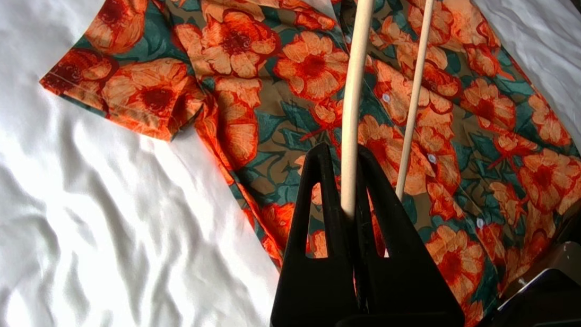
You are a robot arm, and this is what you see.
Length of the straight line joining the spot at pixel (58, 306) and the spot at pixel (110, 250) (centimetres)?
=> 6.6
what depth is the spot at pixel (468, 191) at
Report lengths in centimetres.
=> 46.5
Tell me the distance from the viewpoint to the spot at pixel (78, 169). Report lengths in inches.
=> 15.3
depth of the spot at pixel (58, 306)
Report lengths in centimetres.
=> 34.1
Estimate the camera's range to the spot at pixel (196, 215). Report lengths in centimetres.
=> 39.6
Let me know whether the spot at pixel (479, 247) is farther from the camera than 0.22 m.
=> Yes
